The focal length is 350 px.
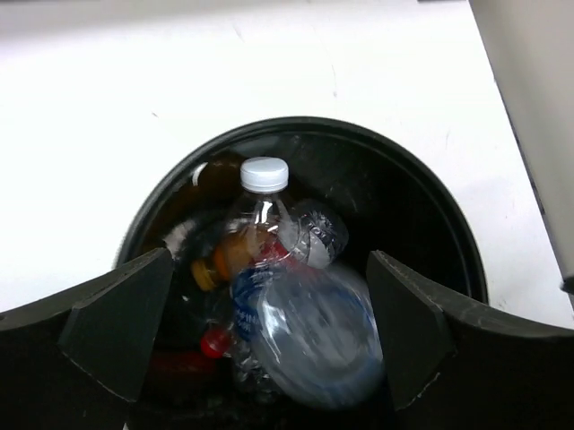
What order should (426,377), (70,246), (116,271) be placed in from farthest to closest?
(70,246)
(116,271)
(426,377)

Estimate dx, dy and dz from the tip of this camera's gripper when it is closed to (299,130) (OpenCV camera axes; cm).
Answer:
(1.7, -7.2, 7.2)

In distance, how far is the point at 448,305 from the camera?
0.086 meters

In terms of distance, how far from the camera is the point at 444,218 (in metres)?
0.245

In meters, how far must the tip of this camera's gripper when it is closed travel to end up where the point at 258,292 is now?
0.128

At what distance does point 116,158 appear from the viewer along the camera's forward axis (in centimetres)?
43.6

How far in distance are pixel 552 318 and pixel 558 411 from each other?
705 mm

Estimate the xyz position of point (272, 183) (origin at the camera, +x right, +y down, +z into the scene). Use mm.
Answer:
(-5, -24, 237)

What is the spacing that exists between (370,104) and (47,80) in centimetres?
44.4

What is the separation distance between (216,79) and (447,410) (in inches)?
19.18

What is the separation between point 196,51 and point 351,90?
0.770ft

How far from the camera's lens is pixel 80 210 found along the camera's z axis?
41.7cm

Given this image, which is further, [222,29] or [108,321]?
[222,29]

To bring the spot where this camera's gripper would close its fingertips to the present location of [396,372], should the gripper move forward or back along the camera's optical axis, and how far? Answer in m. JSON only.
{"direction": "back", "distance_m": 0.038}

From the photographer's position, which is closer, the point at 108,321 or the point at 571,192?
the point at 108,321

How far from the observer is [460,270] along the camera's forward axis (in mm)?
239

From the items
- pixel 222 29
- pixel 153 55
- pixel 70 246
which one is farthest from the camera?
pixel 222 29

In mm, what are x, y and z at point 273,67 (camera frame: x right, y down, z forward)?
(-10, -220, 511)

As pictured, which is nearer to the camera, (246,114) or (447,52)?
(246,114)

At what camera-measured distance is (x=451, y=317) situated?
7.7 centimetres

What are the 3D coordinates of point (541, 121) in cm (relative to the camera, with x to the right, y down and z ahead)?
(47.1, -17.5, 62.7)

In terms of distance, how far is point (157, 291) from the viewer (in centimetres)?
13.5

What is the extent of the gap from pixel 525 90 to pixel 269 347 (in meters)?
0.676

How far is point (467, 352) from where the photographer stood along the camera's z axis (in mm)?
68

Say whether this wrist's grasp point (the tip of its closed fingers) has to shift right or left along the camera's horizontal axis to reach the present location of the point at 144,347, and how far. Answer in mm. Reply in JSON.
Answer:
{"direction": "left", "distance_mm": 42}

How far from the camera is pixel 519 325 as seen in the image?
0.070 m

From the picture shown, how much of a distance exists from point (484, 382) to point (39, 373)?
0.086 metres
